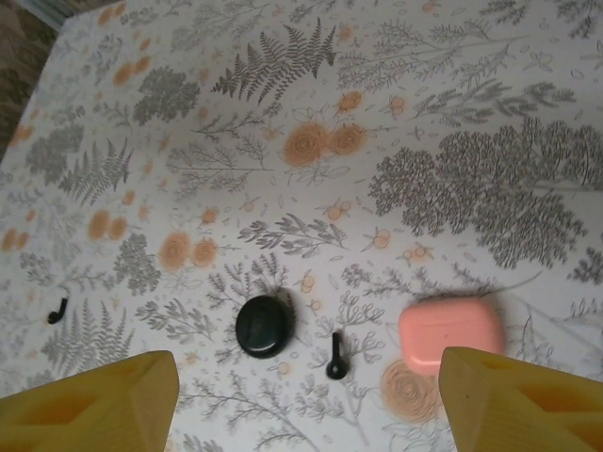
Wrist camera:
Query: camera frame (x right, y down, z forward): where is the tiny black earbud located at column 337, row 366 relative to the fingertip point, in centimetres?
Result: (2.2, 6.3, 16.2)
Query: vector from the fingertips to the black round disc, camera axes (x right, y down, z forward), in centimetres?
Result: (-3.3, 4.2, 18.8)
